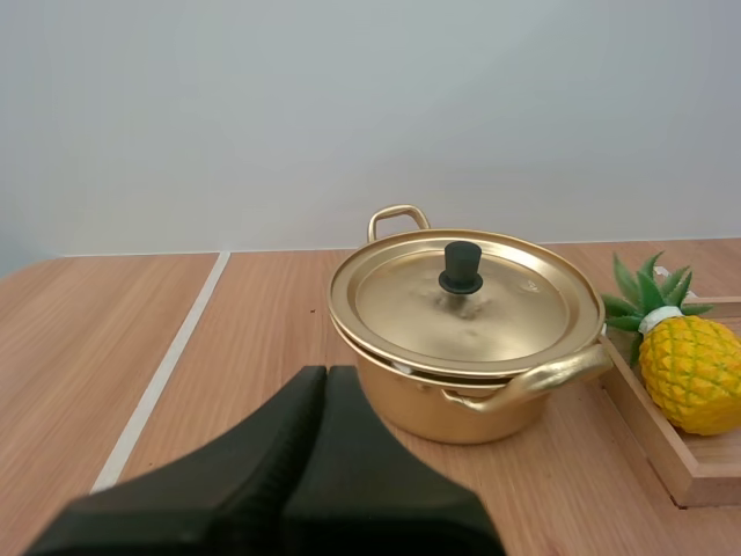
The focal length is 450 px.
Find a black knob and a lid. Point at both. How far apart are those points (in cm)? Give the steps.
Black knob: pixel (459, 278), depth ≈ 27.5 cm
Lid: pixel (435, 309), depth ≈ 26.5 cm
Offset across the image ≈ 2.4 cm
Depth offset = 27.5 - 26.5 = 1.0 cm
Distance = sqrt(offset across the image^2 + depth offset^2) = sqrt(2.4^2 + 1.0^2) = 2.6 cm
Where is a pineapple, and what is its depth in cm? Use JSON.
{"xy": [688, 353], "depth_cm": 24.8}
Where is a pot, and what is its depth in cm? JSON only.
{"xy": [464, 323], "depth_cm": 25.4}
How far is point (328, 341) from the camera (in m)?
0.359
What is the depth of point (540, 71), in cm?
40.5
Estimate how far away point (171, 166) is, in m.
0.440
